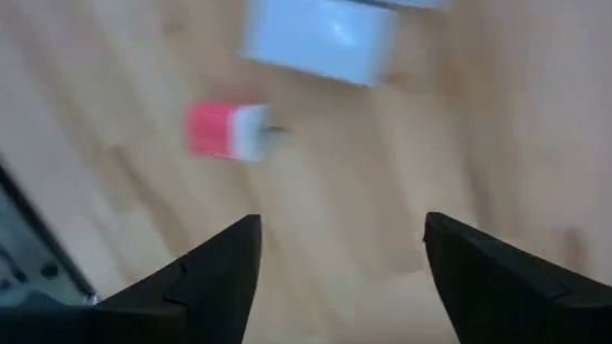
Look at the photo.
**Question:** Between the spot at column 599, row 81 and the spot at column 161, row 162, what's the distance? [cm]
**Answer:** approximately 24.9 centimeters

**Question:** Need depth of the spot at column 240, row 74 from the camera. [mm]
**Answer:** approximately 202 millimeters

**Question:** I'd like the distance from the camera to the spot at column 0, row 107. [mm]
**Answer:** approximately 256 millimeters

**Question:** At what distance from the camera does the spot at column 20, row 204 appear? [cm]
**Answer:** approximately 29.2 centimeters

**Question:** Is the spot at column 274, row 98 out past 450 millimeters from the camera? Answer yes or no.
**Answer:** no

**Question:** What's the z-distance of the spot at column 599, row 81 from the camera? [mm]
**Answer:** approximately 160 millimeters

